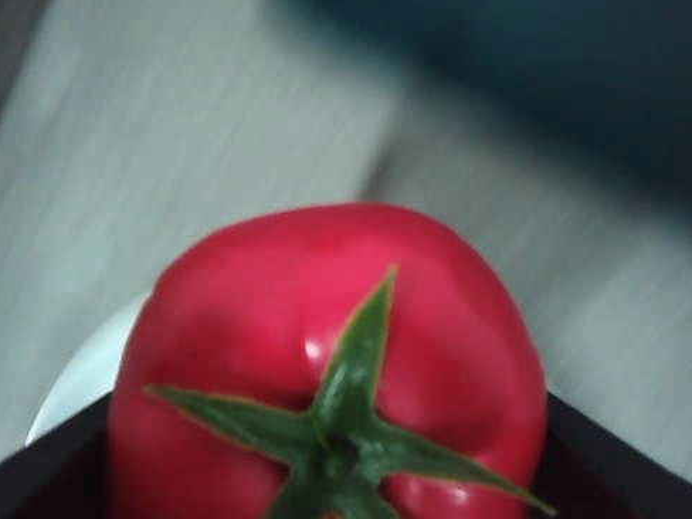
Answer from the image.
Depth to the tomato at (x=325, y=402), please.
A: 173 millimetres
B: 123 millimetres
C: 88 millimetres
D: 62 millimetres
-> C: 88 millimetres
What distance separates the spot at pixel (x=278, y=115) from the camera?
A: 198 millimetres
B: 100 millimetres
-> A: 198 millimetres
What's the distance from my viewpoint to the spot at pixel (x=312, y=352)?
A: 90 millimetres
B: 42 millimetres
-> A: 90 millimetres
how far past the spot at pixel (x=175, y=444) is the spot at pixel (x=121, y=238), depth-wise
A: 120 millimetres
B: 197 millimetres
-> A: 120 millimetres
